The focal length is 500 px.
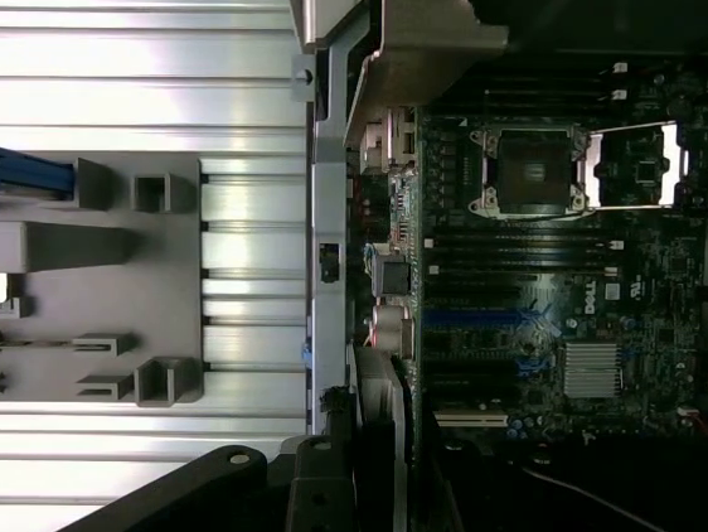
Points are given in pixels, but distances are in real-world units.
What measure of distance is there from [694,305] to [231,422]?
397mm

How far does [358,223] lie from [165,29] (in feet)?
0.747

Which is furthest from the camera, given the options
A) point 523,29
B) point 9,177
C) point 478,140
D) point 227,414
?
point 227,414

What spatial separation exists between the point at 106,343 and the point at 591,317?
0.389 m

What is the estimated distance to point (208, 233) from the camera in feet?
1.360

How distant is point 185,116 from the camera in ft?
1.342

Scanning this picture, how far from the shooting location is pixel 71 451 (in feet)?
1.396

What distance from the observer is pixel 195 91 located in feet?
1.338

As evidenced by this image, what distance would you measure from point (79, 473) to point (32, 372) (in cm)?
9.7

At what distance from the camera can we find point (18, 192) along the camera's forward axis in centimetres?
32.2

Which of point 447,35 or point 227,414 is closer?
point 447,35

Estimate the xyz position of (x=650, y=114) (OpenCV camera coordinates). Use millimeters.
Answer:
(237, -121, 393)

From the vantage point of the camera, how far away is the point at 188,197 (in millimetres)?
408

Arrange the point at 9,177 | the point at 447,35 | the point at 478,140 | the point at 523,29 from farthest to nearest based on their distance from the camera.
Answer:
the point at 478,140 > the point at 523,29 > the point at 9,177 > the point at 447,35

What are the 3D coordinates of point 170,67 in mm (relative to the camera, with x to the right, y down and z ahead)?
(-152, -164, 407)

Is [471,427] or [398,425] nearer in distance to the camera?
[398,425]

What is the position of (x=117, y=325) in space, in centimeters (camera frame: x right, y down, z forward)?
(-19.9, 5.0, 41.4)

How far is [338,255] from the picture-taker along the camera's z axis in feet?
0.816

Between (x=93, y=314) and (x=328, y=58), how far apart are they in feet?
0.974

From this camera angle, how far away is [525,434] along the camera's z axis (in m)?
0.403

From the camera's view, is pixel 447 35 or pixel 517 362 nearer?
pixel 447 35

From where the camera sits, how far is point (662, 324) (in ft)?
1.323

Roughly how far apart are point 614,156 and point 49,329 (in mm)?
486
